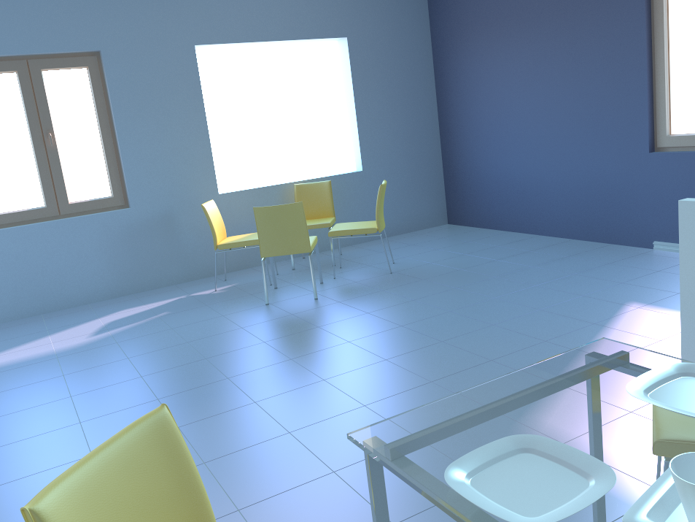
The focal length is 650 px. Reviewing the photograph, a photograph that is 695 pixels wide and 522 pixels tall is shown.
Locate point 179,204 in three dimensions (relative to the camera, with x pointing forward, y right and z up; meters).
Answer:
(5.56, -1.45, 0.49)

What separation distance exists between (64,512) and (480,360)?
7.81 ft

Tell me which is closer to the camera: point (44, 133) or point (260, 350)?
point (260, 350)

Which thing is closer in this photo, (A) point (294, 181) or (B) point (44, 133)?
(B) point (44, 133)

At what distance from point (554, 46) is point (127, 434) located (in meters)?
4.99

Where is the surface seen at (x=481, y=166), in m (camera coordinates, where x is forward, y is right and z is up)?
(6.29, 1.31, 0.92)

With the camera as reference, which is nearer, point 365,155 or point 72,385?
point 72,385

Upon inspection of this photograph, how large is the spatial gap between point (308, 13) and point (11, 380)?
3.99 m

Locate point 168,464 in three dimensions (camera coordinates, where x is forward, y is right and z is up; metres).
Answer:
(1.19, -0.33, -0.37)

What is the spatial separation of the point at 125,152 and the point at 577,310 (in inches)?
146

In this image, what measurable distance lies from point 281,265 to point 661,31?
11.6 ft

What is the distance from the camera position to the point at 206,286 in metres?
5.41

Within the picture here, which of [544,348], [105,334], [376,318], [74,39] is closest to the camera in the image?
[544,348]

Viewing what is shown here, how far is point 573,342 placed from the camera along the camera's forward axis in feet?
10.4

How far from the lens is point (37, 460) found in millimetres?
2645

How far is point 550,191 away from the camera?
219 inches

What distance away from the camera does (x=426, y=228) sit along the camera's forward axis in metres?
6.84

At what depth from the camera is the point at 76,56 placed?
511 centimetres

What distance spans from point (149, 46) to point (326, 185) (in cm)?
188

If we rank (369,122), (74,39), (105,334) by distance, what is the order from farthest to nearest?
1. (369,122)
2. (74,39)
3. (105,334)

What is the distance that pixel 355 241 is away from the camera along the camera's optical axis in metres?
6.44

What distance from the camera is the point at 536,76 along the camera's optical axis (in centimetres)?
545

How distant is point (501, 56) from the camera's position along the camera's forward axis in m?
5.75
